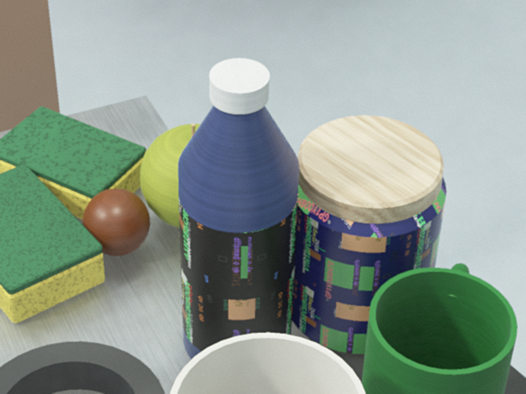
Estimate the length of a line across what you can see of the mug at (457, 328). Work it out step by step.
Physical size ≈ 7.4 cm
Edge pixels: (367, 328), (517, 328)
Size in the image = 517 - 367 = 150 px
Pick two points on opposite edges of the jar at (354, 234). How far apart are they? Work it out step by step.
Physical size ≈ 8.0 cm
Edge pixels: (296, 232), (438, 237)
Size in the image = √((438 - 296)² + (237 - 232)²) = 142 px
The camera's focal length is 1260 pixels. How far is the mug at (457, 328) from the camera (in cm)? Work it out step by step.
Distance from the camera = focal length · physical size / size in the image = 1260 · 7.4 / 150 = 62.2 cm
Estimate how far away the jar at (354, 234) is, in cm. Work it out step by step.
Distance from the camera = focal length · physical size / size in the image = 1260 · 8.0 / 142 = 71.0 cm
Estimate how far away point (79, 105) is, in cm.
222.1
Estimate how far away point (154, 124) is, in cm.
91.3
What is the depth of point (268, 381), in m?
0.620
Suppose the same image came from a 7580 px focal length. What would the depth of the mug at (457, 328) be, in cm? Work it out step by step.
Distance from the camera = focal length · physical size / size in the image = 7580 · 7.4 / 150 = 373.9 cm
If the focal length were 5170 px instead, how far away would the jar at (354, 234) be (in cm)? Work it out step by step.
Distance from the camera = focal length · physical size / size in the image = 5170 · 8.0 / 142 = 291.3 cm
